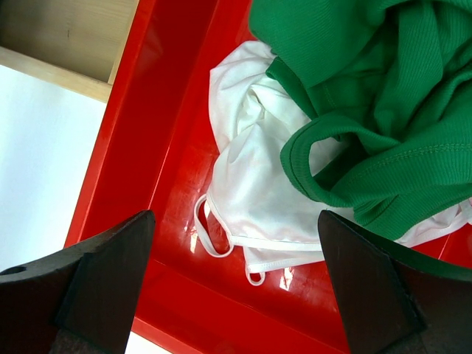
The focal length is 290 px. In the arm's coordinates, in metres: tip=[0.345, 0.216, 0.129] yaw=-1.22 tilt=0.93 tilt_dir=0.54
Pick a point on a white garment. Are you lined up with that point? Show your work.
White garment: pixel (266, 217)
Spot straight below the gripper: (261, 208)
Error right in the image ≈ 0.004 m
Error up in the image ≈ -0.007 m
Image right, in the arm's axes = (cos(yaw), sin(yaw)) = (cos(-1.22), sin(-1.22)) = (0.344, -0.939)
Image up, in the arm's axes = (-sin(yaw), cos(yaw)) = (0.939, 0.344)
Move = error right × image right + error up × image up = 0.004 × (0.344, -0.939) + (-0.007) × (0.939, 0.344) = (-0.005, -0.006) m
Target = tip + move = (0.345, 0.216) + (-0.005, -0.006) = (0.340, 0.210) m
Distance to move = √((-0.005)² + (-0.006)²) = 0.008 m
Lined up (within 0.02 m)? 0.008 < 0.02, so yes
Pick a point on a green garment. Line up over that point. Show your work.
Green garment: pixel (377, 70)
Spot straight below the gripper: (261, 208)
Error right in the image ≈ 0.084 m
Error up in the image ≈ 0.096 m
Image right, in the arm's axes = (cos(yaw), sin(yaw)) = (cos(-1.22), sin(-1.22)) = (0.344, -0.939)
Image up, in the arm's axes = (-sin(yaw), cos(yaw)) = (0.939, 0.344)
Move = error right × image right + error up × image up = 0.084 × (0.344, -0.939) + 0.096 × (0.939, 0.344) = (0.119, -0.046) m
Target = tip + move = (0.345, 0.216) + (0.119, -0.046) = (0.464, 0.170) m
Distance to move = √(0.119² + (-0.046)²) = 0.128 m
Already lined up (within 0.02 m)? 0.128 ≥ 0.02, so no
